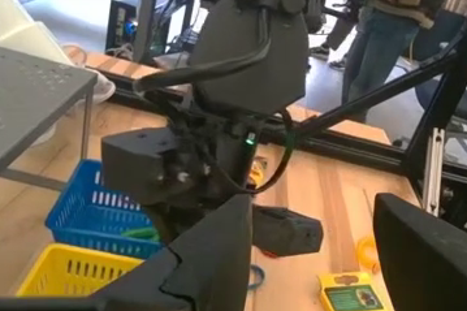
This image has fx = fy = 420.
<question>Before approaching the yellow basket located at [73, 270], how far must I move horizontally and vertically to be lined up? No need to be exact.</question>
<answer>left 19 centimetres, then down 17 centimetres</answer>
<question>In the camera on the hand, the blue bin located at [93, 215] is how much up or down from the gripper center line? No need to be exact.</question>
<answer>down 19 centimetres</answer>
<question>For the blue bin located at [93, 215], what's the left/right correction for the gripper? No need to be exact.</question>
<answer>left 22 centimetres</answer>
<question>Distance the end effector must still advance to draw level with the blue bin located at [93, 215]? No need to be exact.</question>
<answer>31 centimetres</answer>
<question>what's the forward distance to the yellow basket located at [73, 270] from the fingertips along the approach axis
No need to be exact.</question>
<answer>20 centimetres</answer>
